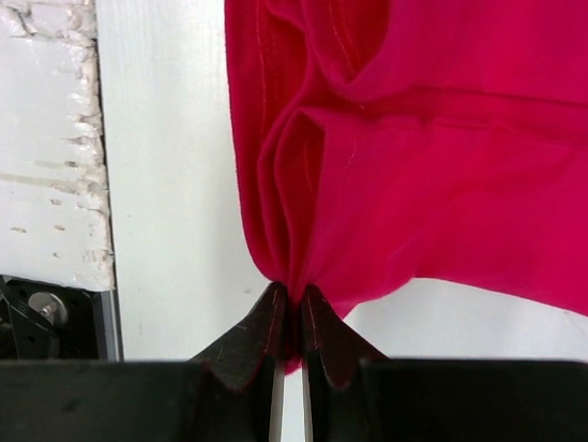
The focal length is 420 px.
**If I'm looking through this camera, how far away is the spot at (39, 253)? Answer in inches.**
11.3 in

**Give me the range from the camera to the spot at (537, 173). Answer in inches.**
8.4 in

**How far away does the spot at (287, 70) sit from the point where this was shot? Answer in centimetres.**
16.8 cm

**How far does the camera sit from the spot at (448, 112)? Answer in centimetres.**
20.6 cm

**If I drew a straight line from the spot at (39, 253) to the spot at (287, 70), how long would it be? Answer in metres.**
0.225 m

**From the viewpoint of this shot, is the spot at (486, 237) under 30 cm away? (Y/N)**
Y

